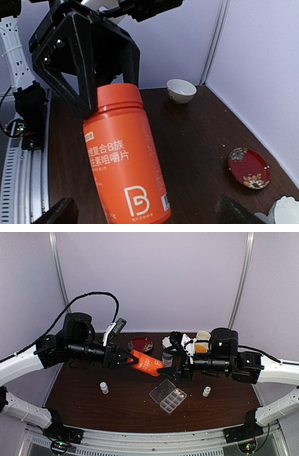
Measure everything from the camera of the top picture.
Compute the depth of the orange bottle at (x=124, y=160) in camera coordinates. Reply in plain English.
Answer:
Estimated at 0.115 m.
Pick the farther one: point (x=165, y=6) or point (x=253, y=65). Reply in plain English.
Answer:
Point (x=253, y=65) is the more distant one.
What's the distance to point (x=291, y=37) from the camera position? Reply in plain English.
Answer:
It's about 0.463 m away.
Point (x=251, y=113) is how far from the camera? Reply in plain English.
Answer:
The camera is 0.677 m from point (x=251, y=113).
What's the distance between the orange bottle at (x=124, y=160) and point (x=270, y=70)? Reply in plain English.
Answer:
Estimated: 0.672 m.
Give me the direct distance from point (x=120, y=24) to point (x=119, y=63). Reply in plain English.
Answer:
It's about 0.518 m.
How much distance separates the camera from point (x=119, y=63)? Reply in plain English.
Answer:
0.185 m.
